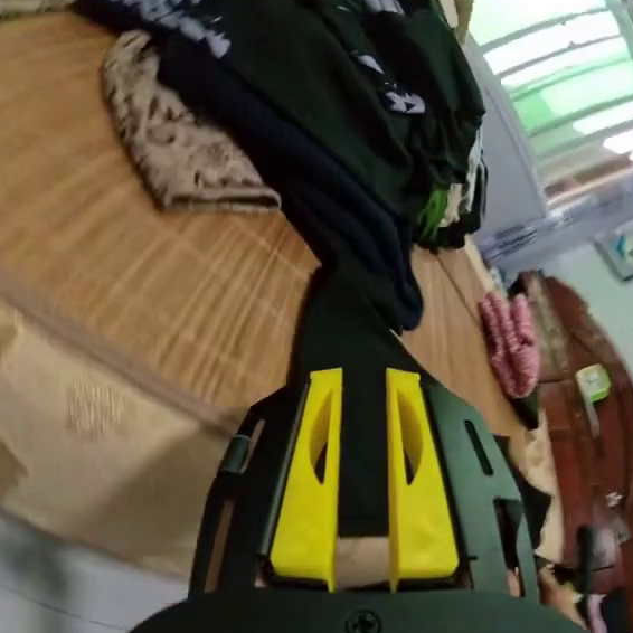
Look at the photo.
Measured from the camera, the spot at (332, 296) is 17.0 inches away.
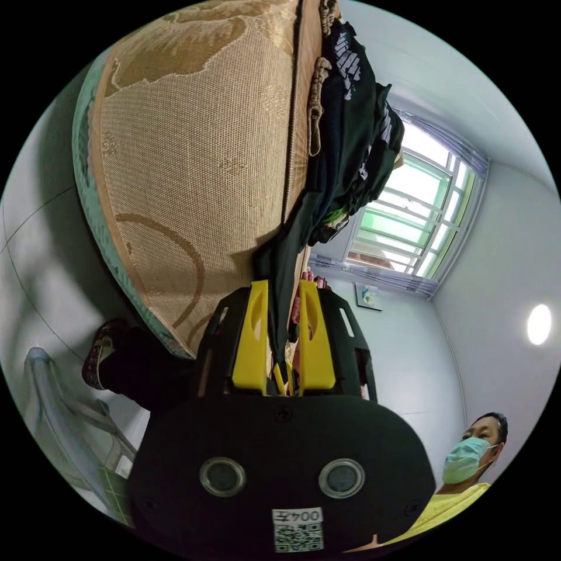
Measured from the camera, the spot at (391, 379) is 76.6 inches away.
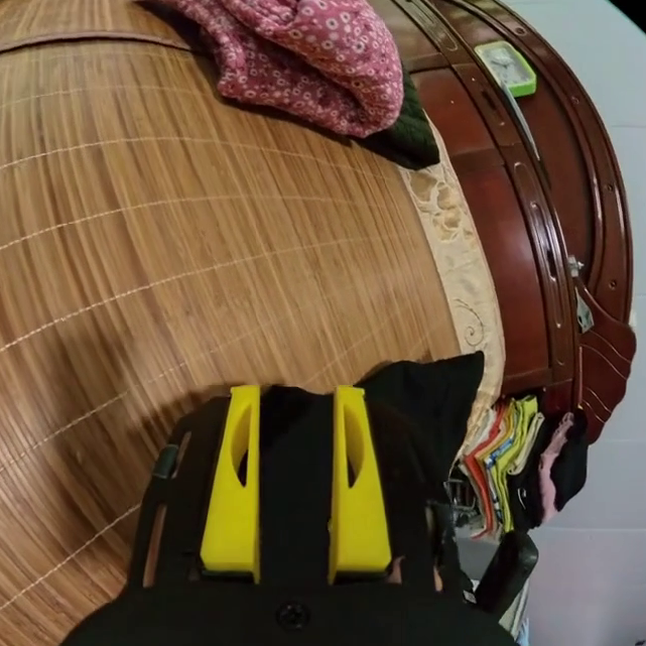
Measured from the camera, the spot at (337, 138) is 20.2 inches away.
